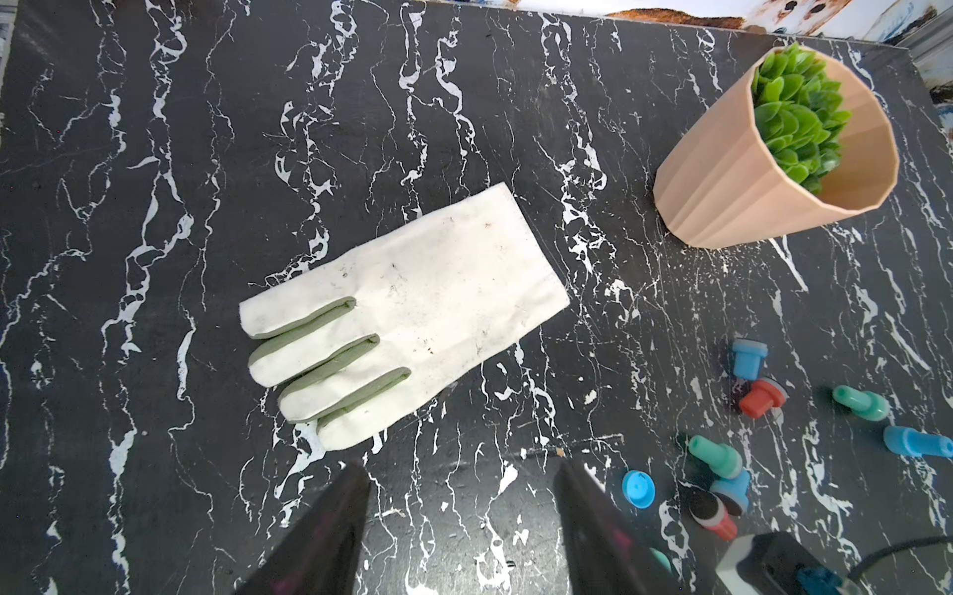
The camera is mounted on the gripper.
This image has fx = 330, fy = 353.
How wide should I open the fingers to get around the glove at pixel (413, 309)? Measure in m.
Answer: 0.134 m
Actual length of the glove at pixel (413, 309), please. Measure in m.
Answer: 0.249 m
